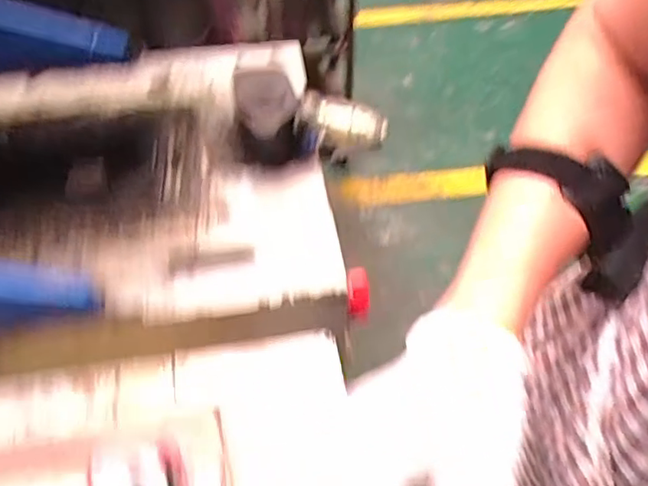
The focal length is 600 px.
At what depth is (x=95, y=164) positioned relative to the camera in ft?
2.21

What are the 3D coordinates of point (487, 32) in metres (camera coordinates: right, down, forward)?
(0.705, -0.907, 2.573)

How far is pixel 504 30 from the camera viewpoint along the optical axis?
8.437 feet

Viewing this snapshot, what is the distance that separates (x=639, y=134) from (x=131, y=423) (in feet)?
1.36

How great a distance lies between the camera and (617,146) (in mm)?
371

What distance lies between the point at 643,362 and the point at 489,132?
192.7 centimetres

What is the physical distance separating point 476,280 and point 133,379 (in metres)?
0.29

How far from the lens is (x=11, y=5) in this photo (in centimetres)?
69.3

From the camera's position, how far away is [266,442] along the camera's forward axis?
1.598 feet

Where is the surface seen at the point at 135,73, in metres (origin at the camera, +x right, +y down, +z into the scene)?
(-0.235, -0.211, 0.745)

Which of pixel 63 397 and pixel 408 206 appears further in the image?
pixel 408 206

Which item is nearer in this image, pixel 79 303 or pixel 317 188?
pixel 79 303

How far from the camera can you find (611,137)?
0.37m

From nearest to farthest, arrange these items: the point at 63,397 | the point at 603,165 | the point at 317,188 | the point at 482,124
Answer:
the point at 603,165 < the point at 63,397 < the point at 317,188 < the point at 482,124

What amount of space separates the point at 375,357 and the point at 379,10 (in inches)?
71.33

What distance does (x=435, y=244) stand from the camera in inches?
69.57

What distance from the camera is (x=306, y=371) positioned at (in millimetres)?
499

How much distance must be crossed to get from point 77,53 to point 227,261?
38.5 centimetres

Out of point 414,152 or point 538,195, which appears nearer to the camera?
point 538,195

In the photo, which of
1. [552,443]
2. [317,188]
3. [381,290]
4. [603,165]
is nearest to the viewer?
[603,165]

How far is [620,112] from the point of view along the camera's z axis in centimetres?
36.1

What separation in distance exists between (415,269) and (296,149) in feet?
3.78

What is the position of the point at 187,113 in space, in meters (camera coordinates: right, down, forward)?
(-0.162, -0.154, 0.706)
